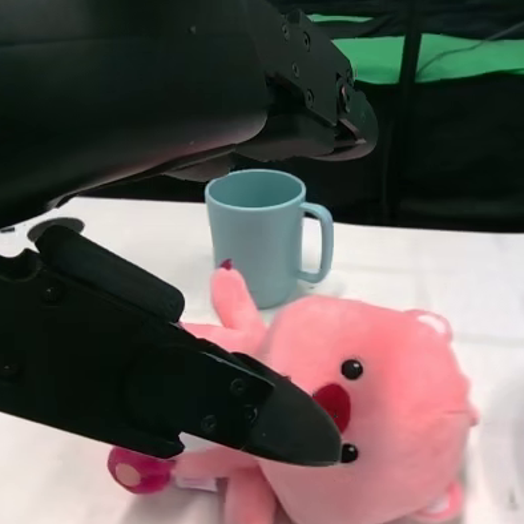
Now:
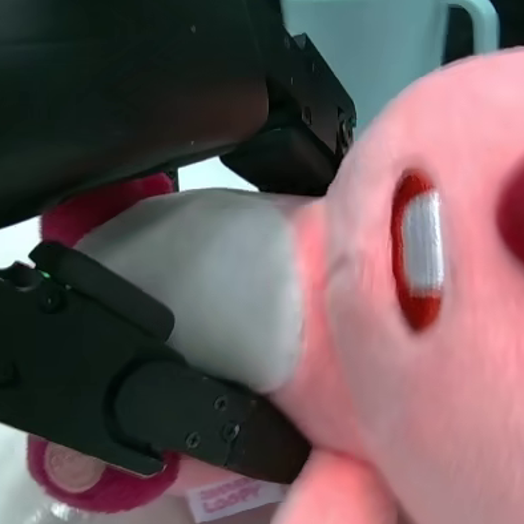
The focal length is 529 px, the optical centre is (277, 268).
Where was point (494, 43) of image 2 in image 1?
[329, 235]
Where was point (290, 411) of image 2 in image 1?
[262, 464]
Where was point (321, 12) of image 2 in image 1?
[231, 218]
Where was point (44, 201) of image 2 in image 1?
on the gripper
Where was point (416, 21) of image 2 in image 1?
[286, 223]
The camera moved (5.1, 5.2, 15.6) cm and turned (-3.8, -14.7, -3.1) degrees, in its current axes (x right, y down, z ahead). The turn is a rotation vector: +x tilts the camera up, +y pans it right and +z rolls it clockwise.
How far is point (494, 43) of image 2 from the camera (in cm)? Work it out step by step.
Match in image 1: (329, 235)
Lens distortion: small
Without the rotation = (329, 235) rotated by (3.8, 14.7, 3.1) degrees = (477, 203)
Parallax in y = 203 - 43 = 160 px
Pixels from centre = 203 - 268 = -65 px
Depth = (focal length * move down - pixels from centre * move ahead) / parallax = (529 * 5.2 - (-65) * 15.6) / 160 = (2750.8 - (-1014)) / 160 = 3764.8 / 160 = 23.5 cm
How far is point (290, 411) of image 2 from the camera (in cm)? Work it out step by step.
Match in image 1: (262, 464)
Lens distortion: small
Without the rotation = (262, 464) rotated by (3.8, 14.7, 3.1) degrees = (389, 432)
Parallax in x = 389 - 290 = 99 px
Pixels from centre = 389 - 277 = 112 px
Depth = (focal length * move right - pixels from centre * move ahead) / parallax = (529 * 5.1 - 112 * 15.6) / 99 = (2697.9 - 1747.2) / 99 = 950.7 / 99 = 9.6 cm
